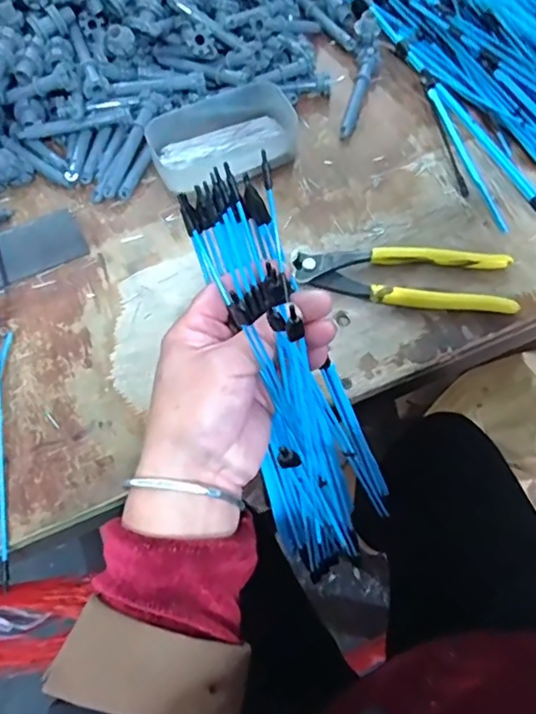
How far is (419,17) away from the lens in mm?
512

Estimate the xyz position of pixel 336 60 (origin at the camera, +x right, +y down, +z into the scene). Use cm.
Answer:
(6.6, -28.4, 53.2)

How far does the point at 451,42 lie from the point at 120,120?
0.301m

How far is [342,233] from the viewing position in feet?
1.459

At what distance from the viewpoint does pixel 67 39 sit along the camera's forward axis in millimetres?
479

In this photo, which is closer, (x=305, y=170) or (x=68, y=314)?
(x=68, y=314)

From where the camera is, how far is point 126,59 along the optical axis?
1.587ft

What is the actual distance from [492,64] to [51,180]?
0.389 m

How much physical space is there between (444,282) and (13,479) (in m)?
0.333

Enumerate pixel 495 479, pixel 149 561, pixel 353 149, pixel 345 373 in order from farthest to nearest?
pixel 495 479, pixel 353 149, pixel 345 373, pixel 149 561

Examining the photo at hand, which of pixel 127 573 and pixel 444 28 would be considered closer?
pixel 127 573

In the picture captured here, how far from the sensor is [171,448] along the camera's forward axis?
26.0 cm

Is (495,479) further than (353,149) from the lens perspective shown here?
Yes

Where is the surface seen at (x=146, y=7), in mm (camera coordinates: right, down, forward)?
(-105, -301, 478)

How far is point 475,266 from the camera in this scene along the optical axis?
424 mm

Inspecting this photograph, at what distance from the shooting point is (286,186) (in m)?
0.463

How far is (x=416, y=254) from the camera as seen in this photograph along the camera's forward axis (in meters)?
0.421

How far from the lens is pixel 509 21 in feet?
1.532

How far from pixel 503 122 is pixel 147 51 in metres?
0.319

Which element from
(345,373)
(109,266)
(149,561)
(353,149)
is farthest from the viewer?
(353,149)

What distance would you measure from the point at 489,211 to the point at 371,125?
0.133 meters

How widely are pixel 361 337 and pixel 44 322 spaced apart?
0.766 feet

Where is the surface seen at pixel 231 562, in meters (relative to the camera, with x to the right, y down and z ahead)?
(-0.018, 0.100, 0.273)
